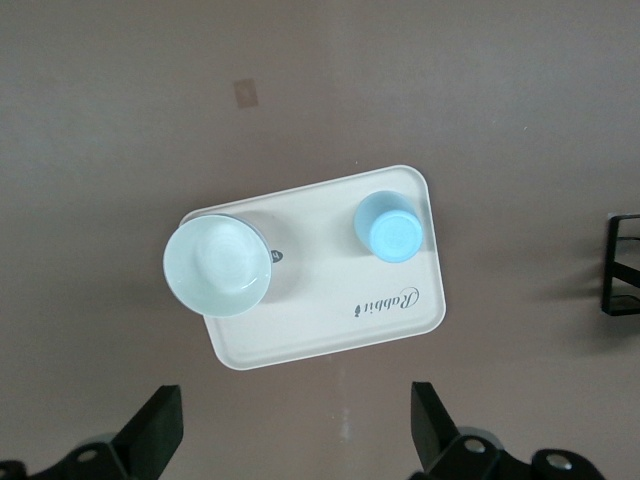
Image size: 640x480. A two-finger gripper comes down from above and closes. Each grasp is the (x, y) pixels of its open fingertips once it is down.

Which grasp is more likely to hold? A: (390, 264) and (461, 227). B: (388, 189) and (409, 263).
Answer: B

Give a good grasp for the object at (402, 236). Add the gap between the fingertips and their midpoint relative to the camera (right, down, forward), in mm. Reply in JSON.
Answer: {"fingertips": [[358, 249], [417, 203]], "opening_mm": 80, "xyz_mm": [70, -19, 424]}

